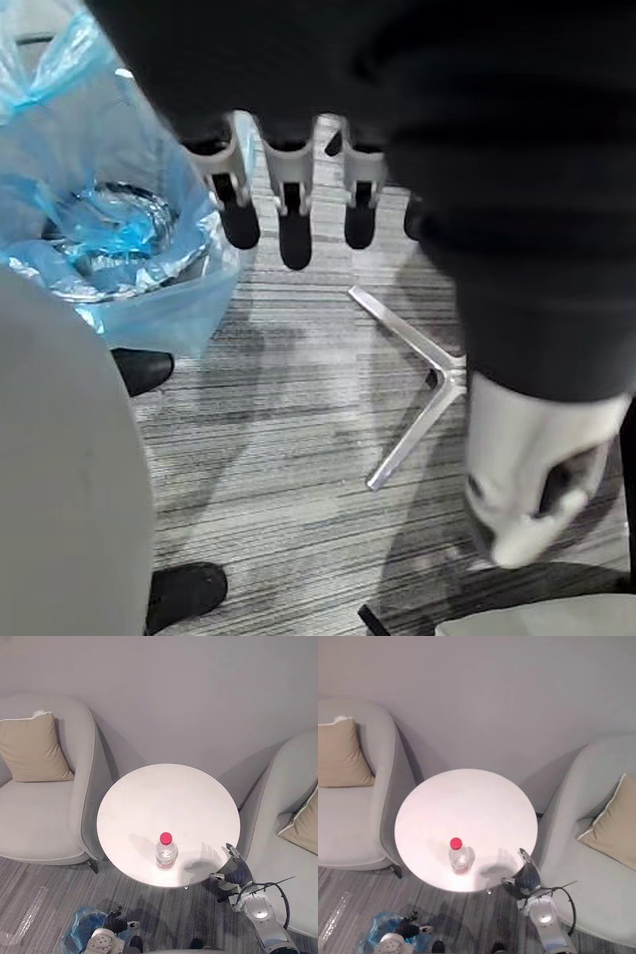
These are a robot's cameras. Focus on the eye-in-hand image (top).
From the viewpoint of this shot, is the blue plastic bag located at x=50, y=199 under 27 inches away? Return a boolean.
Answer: true
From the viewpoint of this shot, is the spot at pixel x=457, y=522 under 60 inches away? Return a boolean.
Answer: true
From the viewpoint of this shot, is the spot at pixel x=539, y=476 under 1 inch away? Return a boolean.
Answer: false
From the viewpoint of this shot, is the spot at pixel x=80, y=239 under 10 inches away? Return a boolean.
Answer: false
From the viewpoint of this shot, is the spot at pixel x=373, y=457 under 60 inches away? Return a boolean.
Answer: true
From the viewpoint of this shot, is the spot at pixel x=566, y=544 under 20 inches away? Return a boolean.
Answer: false
